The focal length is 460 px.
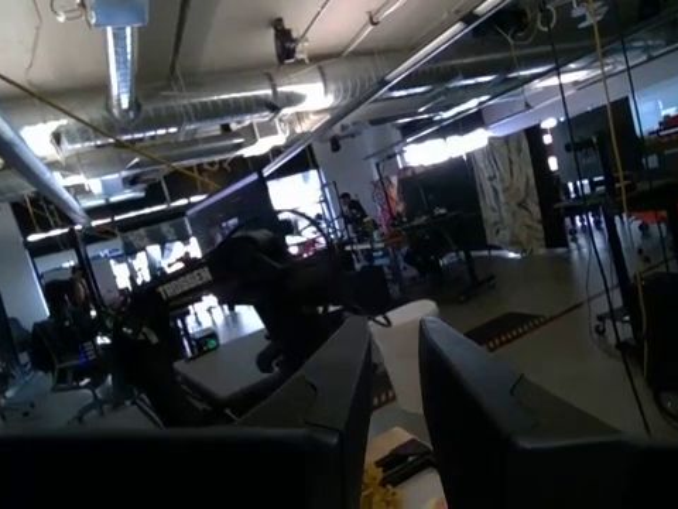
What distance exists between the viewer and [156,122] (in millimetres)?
4199

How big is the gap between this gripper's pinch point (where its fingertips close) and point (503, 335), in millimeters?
3809

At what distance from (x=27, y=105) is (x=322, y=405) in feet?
14.767

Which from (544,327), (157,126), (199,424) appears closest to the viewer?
(199,424)

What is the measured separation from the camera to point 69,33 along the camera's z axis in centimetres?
313.5

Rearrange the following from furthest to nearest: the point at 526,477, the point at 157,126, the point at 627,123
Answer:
the point at 157,126, the point at 627,123, the point at 526,477

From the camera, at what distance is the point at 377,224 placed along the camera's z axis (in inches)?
204.27

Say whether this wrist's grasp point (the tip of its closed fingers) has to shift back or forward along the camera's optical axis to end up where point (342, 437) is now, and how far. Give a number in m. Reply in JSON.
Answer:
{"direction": "back", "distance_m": 0.053}

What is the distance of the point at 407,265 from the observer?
5.173 metres

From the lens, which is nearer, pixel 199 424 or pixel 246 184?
pixel 199 424

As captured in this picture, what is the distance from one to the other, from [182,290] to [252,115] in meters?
4.231

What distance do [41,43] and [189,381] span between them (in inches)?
117.30

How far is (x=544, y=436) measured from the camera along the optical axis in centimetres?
5.5

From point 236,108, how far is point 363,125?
4.982 ft

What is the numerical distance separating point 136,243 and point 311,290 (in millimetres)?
4762

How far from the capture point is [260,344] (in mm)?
1532

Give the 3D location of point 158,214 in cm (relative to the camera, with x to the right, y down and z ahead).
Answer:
(-190.8, -42.7, 495.9)

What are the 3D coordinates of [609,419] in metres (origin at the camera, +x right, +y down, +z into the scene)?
(1.352, 0.822, 2.245)

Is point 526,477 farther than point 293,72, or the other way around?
point 293,72

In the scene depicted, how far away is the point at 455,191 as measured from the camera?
5.212m

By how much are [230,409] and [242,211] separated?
20.75 inches

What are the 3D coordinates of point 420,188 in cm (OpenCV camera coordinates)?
(91.9, -74.0, 519.6)

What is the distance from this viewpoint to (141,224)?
492.6cm

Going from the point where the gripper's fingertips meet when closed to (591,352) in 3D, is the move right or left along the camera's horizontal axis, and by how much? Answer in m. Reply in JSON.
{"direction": "right", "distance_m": 1.647}

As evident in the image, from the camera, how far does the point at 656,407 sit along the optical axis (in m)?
2.226

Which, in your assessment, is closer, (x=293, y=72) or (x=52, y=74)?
(x=52, y=74)

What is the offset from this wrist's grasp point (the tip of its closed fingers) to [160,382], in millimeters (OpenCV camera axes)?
(-277, 169, 577)
